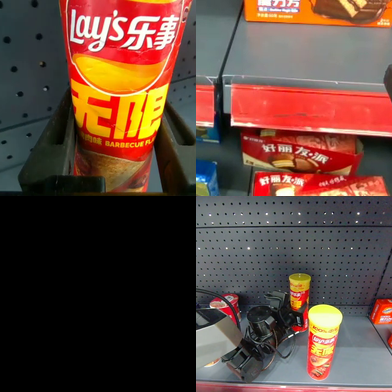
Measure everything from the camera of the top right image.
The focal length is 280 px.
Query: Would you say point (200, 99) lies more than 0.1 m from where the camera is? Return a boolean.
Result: true
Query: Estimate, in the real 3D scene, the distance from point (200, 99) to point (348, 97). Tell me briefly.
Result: Approximately 0.132 m.
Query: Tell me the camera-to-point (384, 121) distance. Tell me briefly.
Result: Roughly 0.263 m.
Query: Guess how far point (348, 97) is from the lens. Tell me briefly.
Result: Roughly 0.254 m from the viewpoint.
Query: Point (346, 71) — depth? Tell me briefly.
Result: It's about 0.267 m away.
